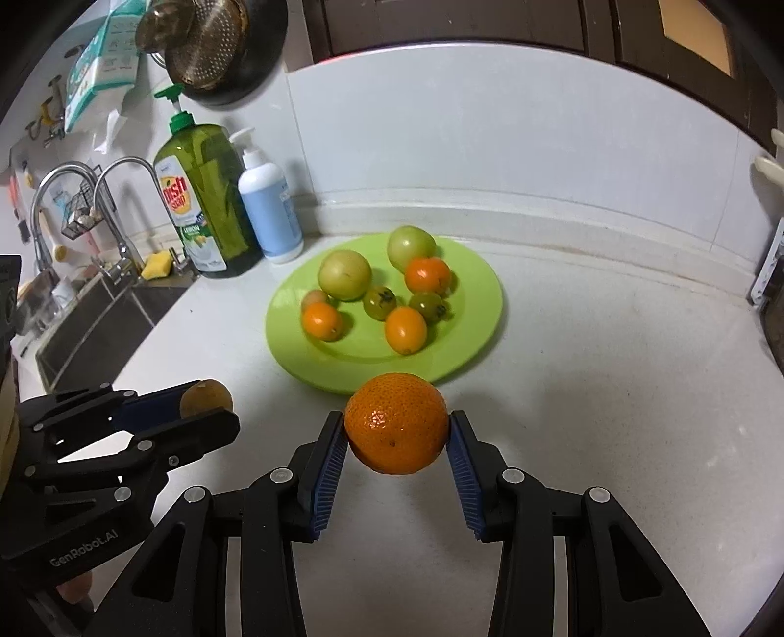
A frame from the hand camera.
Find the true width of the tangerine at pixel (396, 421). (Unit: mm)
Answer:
39
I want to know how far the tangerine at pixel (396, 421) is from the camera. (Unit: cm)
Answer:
10.2
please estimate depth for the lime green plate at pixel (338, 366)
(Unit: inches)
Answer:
9.1
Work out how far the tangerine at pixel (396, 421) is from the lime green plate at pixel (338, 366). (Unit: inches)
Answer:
5.4
